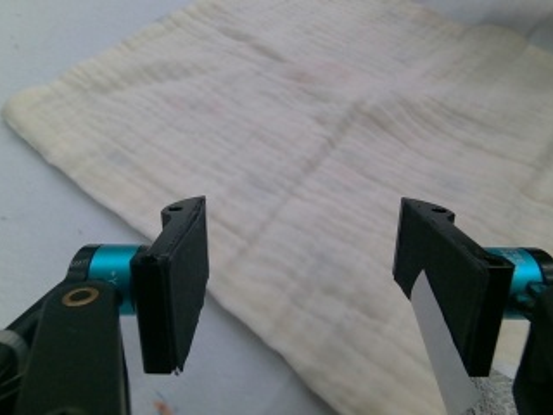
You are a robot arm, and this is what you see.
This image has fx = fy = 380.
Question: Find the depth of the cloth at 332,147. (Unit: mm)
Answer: It's about 207mm away.

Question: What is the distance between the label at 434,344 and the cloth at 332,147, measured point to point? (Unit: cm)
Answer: ~13.7cm

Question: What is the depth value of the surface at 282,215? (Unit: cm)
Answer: 17.8cm or so.

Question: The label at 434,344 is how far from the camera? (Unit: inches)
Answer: It's 3.4in away.

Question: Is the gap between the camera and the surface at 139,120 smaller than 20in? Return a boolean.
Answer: true

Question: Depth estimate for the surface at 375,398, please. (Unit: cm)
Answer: Its depth is about 13.6cm.

